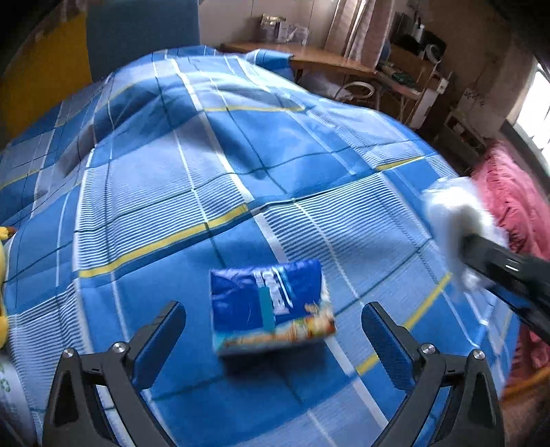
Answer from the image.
camera to pixel x=397, y=182 distance pls
(Unit: centimetres)

~23.6 centimetres

pixel x=301, y=413 further from lens than pixel x=374, y=292
(yes/no)

no

Quick one: pixel x=248, y=202 nearer the lens than pixel x=242, y=278? (yes/no)

no

What's the distance from my viewpoint to pixel x=388, y=239? (Unit: centimetres)

~18.5 centimetres

How far from pixel x=345, y=206 is pixel x=242, y=278? (Unit: centimetres)

~12.7 centimetres

